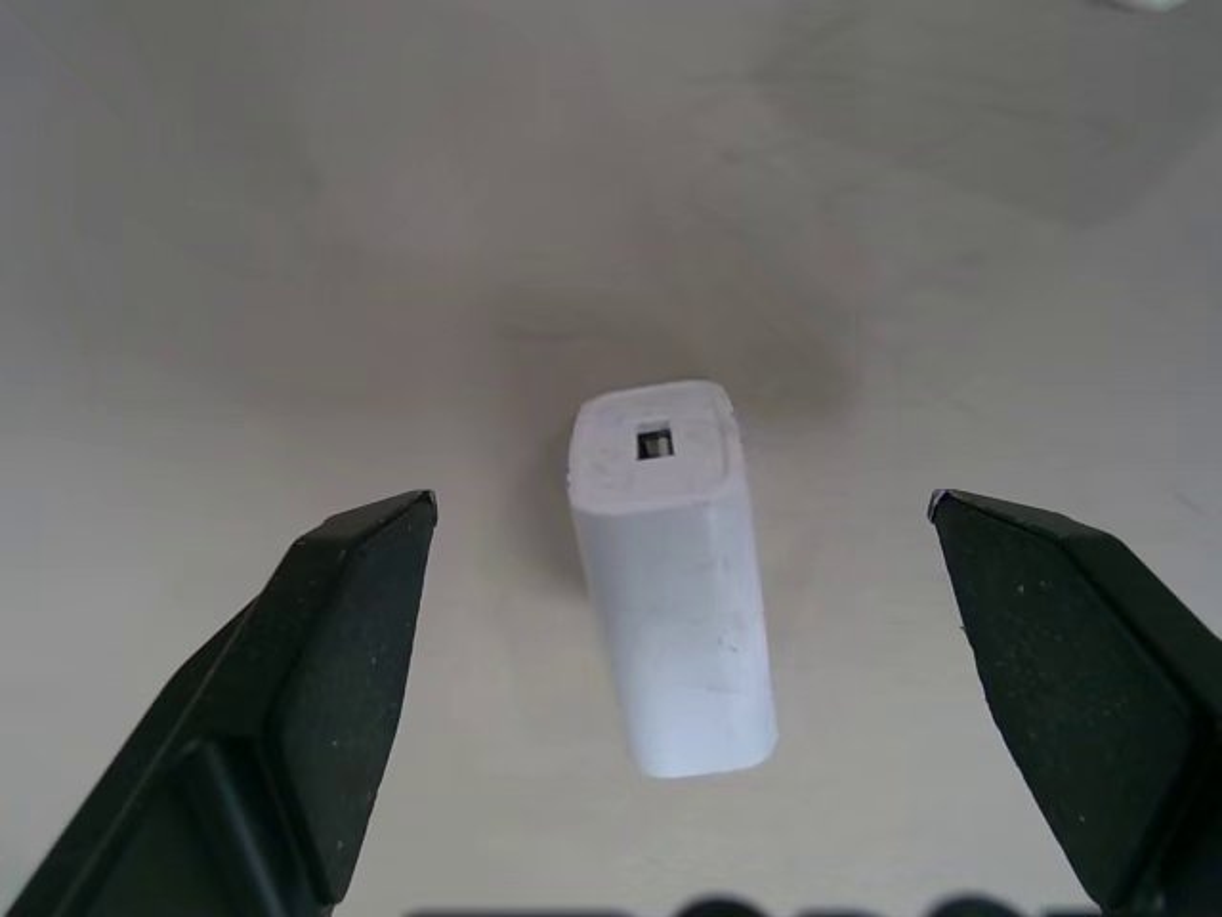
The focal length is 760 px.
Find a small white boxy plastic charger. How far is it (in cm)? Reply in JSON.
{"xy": [659, 501], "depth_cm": 9.1}
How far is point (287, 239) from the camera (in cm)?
10.7
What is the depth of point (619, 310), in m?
0.111
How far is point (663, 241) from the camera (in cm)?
10.6
